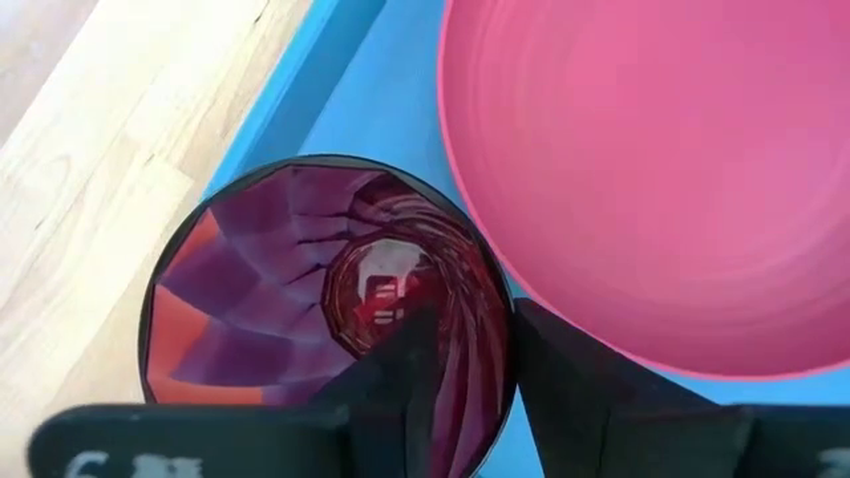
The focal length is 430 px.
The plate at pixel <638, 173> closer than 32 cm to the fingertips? Yes.
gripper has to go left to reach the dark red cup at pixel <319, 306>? Yes.
